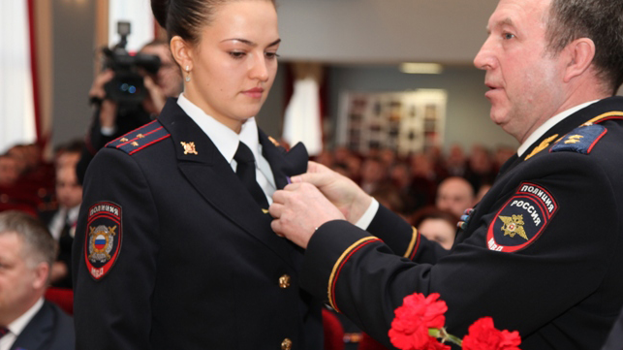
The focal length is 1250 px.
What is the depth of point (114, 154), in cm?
238.3
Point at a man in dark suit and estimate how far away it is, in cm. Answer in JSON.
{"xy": [64, 222], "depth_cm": 506.5}
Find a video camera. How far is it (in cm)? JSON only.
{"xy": [127, 70], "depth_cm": 370.9}
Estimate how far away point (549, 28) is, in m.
2.374
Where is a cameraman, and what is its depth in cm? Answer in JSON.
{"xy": [128, 112], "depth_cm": 373.4}
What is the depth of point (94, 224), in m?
2.361
